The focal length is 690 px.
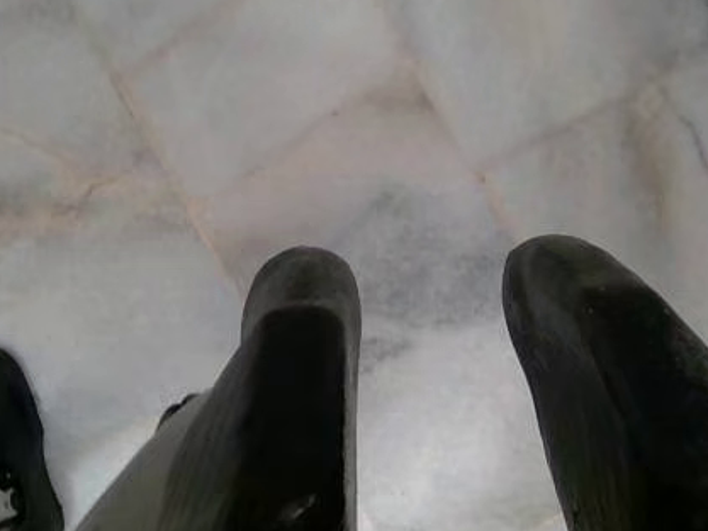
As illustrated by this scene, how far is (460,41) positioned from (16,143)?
431 mm

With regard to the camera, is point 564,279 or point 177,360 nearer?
point 564,279

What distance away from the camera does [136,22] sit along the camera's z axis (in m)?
0.640

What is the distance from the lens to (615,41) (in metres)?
0.664

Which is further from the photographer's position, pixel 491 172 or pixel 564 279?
pixel 491 172

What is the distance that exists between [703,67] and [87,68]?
1.958 feet

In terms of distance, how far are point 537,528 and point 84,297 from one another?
47.6 cm

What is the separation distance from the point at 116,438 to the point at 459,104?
44.8cm

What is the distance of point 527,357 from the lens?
0.093 metres

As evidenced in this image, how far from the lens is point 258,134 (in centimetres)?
64.2

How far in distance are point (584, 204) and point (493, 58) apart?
0.546ft

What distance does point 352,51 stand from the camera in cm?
64.9

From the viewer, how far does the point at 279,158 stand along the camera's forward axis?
64.3 cm

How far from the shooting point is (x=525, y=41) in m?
0.659

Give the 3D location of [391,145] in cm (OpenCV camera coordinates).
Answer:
(3.5, -11.5, 65.0)

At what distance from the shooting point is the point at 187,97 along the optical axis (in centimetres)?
64.0

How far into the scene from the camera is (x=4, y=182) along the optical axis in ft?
2.072

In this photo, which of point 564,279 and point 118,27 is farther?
point 118,27

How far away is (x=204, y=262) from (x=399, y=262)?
0.598 ft

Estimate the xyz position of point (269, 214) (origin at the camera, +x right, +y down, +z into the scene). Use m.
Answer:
(-0.080, -0.048, 0.641)

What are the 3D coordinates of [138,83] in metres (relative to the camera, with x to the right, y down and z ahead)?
(-0.204, -0.171, 0.639)
